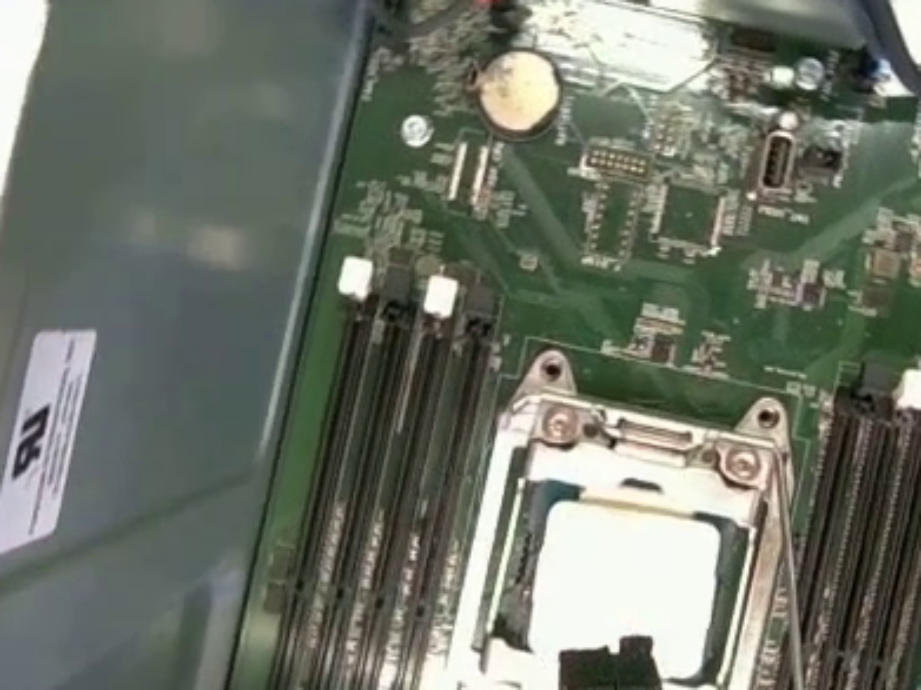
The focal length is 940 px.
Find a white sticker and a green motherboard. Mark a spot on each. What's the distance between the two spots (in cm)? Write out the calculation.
White sticker: pixel (38, 450), depth ~ 12.5 cm
Green motherboard: pixel (698, 213), depth ~ 23.7 cm
Offset in the image plane ~ 11.5 cm
Depth offset = 23.7 - 12.5 = 11.2 cm
Straight-line distance = sqrt(offset in the image plane**2 + depth offset**2) = sqrt(11.5**2 + 11.2**2) = 16.1 cm
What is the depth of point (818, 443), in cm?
23.5
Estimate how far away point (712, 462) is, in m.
0.232
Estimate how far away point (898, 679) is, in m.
0.231
